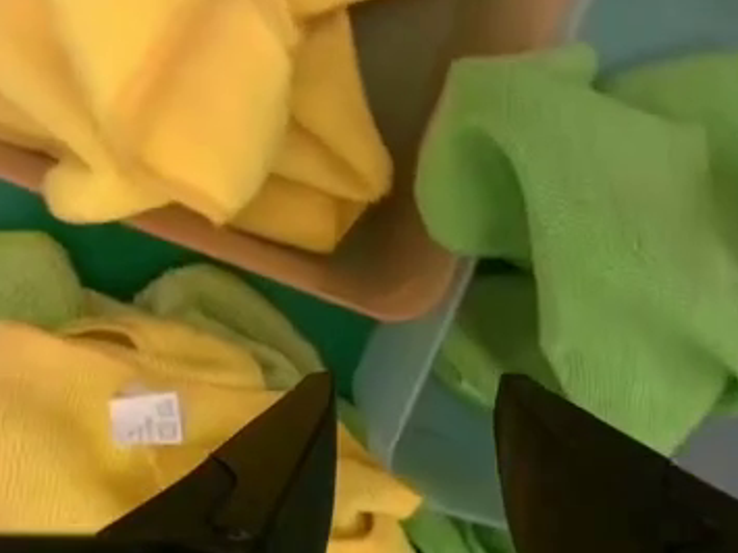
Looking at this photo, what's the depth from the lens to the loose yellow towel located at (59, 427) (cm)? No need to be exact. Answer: 20
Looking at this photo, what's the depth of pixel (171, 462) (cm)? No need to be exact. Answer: 21
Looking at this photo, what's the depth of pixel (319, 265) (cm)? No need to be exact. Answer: 25
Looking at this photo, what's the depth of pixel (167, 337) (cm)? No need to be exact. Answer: 22
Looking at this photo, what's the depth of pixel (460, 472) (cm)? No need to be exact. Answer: 27
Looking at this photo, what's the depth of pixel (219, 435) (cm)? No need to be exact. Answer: 22
